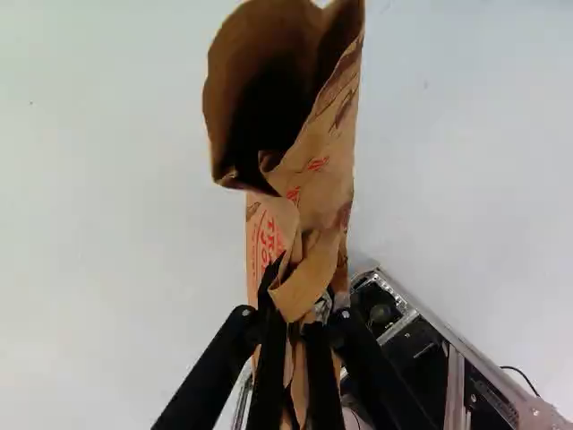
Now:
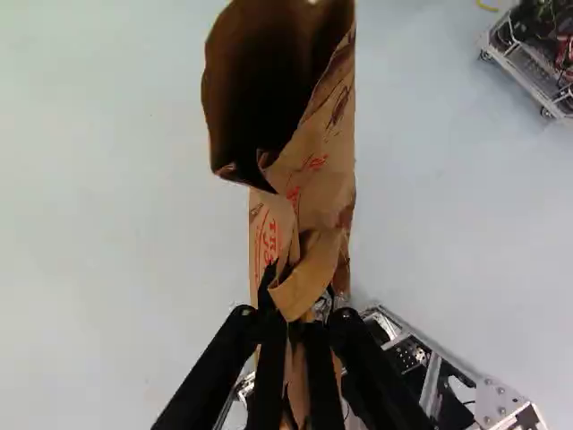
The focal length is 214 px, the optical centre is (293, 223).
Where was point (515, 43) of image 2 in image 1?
out of view
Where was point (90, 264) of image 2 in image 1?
[50, 305]
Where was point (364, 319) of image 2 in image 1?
[361, 285]
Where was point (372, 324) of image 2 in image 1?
[370, 289]
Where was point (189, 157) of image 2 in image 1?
[98, 147]
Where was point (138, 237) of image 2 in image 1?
[84, 263]
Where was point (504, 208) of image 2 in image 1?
[505, 111]
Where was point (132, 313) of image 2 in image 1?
[117, 339]
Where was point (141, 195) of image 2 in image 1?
[64, 214]
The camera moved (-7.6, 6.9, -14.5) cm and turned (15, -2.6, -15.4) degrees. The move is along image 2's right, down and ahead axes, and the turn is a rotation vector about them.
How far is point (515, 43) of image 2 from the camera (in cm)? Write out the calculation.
Same point in image 1: out of view, so can't triangulate
Estimated depth ~ 74.8 cm
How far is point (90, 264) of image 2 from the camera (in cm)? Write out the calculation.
Same point in image 1: (50, 305)
Lens distortion: too large to triangulate
Estimated depth ~ 80.0 cm
